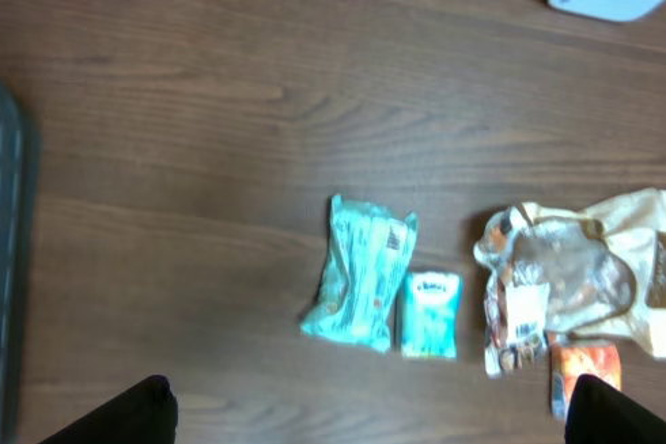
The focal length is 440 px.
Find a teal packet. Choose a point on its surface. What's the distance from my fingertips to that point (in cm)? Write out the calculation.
Where the fingertips would meet: pixel (345, 402), depth ~ 9.5 cm
Teal packet: pixel (373, 238), depth ~ 37.7 cm
Ahead = object depth - fingertip depth = 37.7 - 9.5 = 28.2 cm
Right of the fingertips ~ 2.0 cm
Down from the fingertips ~ -4.0 cm
Total distance = sqrt(ahead**2 + right**2 + down**2) = sqrt(28.2**2 + 2.0**2 + (-4.0)**2) = 28.6 cm
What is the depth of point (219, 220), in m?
0.389
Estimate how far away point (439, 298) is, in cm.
38.2
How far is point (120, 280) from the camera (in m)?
0.387
